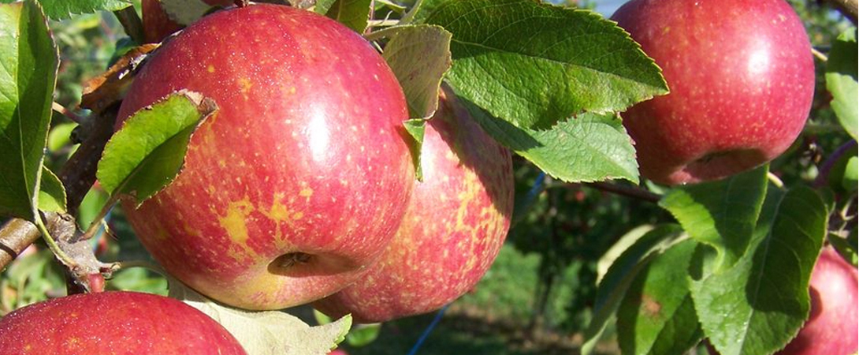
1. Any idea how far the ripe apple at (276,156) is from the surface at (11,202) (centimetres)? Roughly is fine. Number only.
6
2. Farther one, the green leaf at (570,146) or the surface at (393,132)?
green leaf at (570,146)
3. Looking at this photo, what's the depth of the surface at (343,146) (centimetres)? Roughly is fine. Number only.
33
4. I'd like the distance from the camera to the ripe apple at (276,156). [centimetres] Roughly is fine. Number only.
33
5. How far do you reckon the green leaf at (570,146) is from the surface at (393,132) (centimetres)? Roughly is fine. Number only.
8
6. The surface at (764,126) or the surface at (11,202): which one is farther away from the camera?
surface at (764,126)
